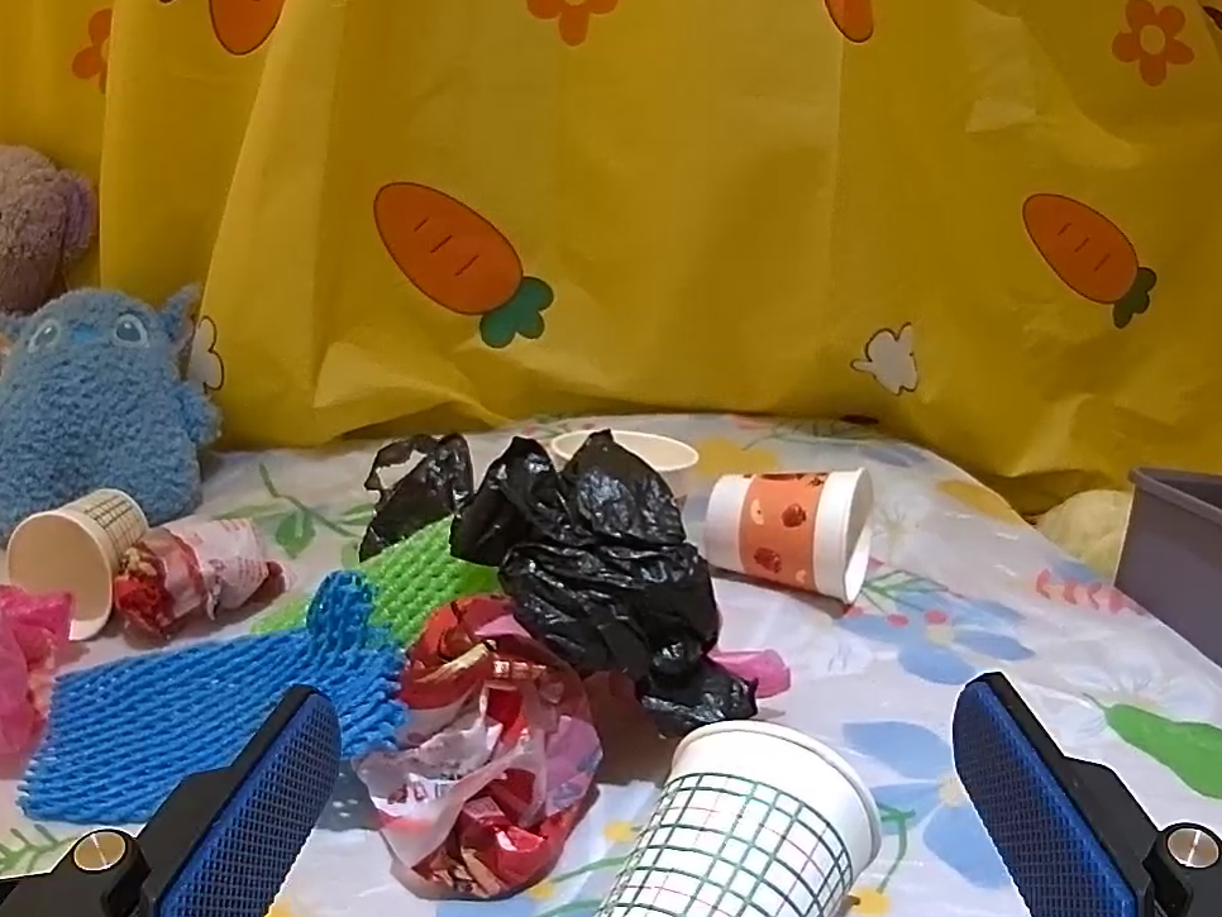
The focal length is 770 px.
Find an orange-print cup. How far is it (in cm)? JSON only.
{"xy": [791, 529], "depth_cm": 38.5}
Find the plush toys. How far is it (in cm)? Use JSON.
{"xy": [25, 383], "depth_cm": 38.0}
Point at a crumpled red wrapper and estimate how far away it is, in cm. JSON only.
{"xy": [487, 763], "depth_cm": 21.3}
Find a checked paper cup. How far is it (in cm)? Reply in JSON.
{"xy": [734, 896], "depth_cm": 16.1}
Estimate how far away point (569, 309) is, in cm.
59.3
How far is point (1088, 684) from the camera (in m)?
0.324
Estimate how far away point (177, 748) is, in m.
0.233
